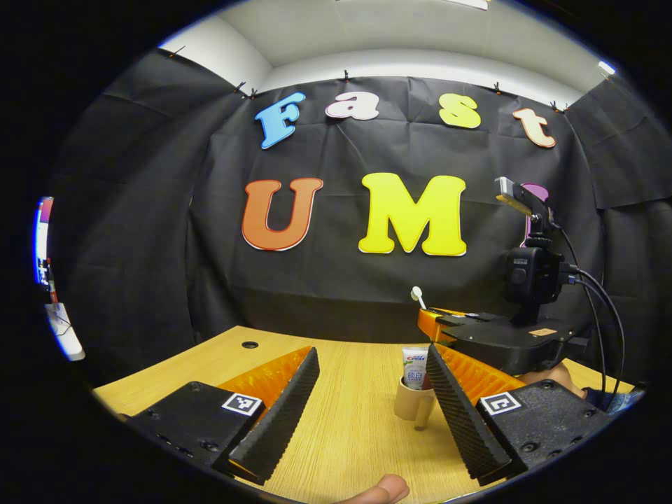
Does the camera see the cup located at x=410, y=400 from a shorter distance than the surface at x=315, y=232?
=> yes
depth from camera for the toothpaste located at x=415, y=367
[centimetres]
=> Looks like 29.0 centimeters.
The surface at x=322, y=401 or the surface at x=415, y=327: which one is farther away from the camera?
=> The surface at x=415, y=327.
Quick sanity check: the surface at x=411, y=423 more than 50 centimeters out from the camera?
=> no
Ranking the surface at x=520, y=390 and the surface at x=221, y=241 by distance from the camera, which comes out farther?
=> I'd go with the surface at x=221, y=241.
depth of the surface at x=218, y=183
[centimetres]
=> The surface at x=218, y=183 sits about 73.1 centimeters away.
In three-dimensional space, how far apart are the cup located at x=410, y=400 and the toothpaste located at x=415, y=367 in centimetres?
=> Around 6.8 centimeters.
